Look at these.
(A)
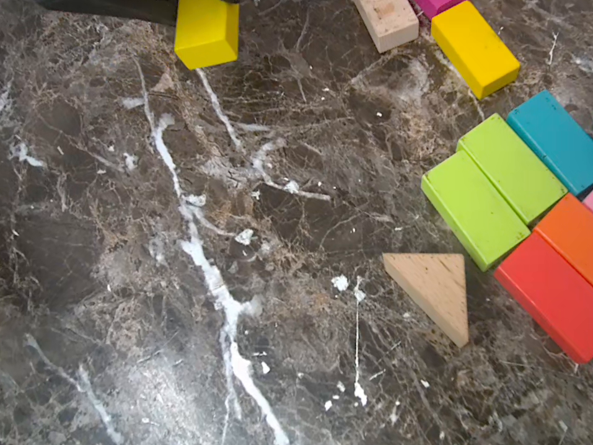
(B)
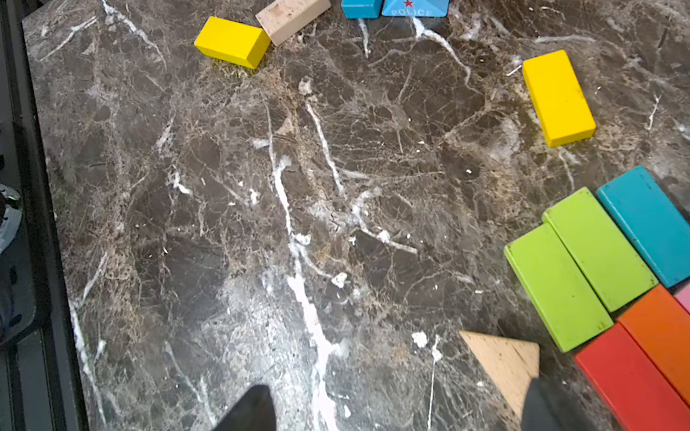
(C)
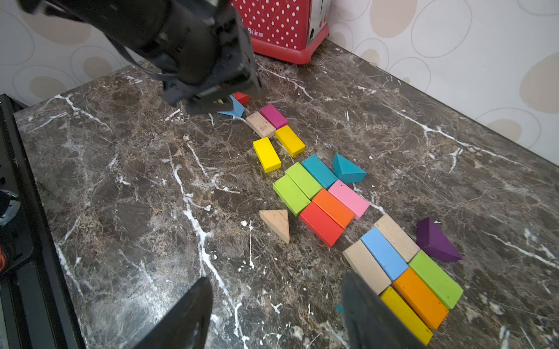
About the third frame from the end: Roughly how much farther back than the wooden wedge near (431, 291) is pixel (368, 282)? The extra depth of pixel (368, 282) over the wooden wedge near (431, 291) is 38 millimeters.
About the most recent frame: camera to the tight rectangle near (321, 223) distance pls The tight rectangle near (321, 223) lies at roughly 285 millimeters from the camera.
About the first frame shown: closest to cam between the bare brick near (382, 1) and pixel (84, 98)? In the comparison between the bare brick near (382, 1) and pixel (84, 98), the closer to the camera is the bare brick near (382, 1).
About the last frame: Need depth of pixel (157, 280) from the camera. The depth of pixel (157, 280) is 260 millimeters.
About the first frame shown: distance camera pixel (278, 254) Along the camera's viewing axis, pixel (278, 254) is 248 millimeters out.
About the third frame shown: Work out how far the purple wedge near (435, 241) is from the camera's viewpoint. The depth of the purple wedge near (435, 241) is 261 millimeters.
